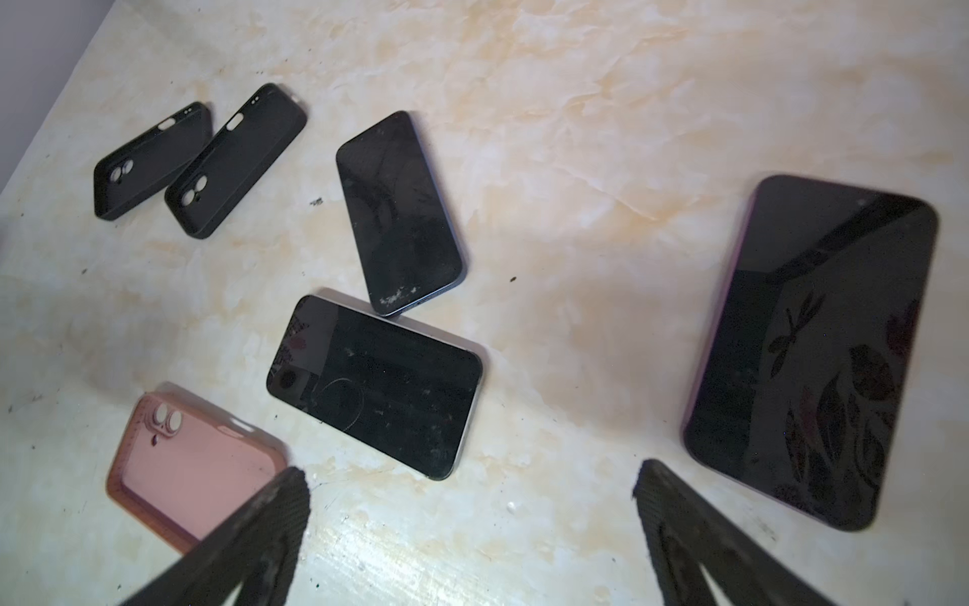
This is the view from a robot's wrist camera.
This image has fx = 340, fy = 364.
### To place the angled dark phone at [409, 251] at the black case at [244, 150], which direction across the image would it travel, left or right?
Left.

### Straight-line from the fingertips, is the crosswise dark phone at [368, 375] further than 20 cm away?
No.

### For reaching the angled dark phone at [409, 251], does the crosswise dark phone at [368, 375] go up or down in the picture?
Up.

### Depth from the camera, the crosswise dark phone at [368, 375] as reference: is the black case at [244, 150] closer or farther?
Farther.

